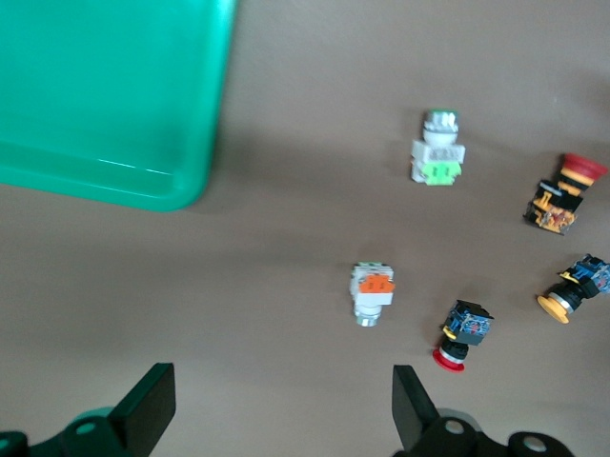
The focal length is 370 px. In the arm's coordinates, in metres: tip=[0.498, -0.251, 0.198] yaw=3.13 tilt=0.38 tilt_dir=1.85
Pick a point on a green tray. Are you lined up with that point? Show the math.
Green tray: pixel (111, 83)
Spot straight below the gripper: (270, 206)
Error right in the image ≈ -0.117 m
Error up in the image ≈ 0.111 m
Image right, in the arm's axes = (cos(yaw), sin(yaw)) = (cos(3.13), sin(3.13)) = (-1.000, 0.012)
Image up, in the arm's axes = (-sin(yaw), cos(yaw)) = (-0.012, -1.000)
Move = error right * image right + error up * image up = -0.117 * (-1.000, 0.012) + 0.111 * (-0.012, -1.000) = (0.116, -0.112) m
New position = tip + move = (0.498, -0.251) + (0.116, -0.112) = (0.614, -0.363) m
Distance to move = sqrt(0.116^2 + (-0.112)^2) = 0.161 m
Lined up (within 0.02 m)? 0.161 >= 0.02, so no
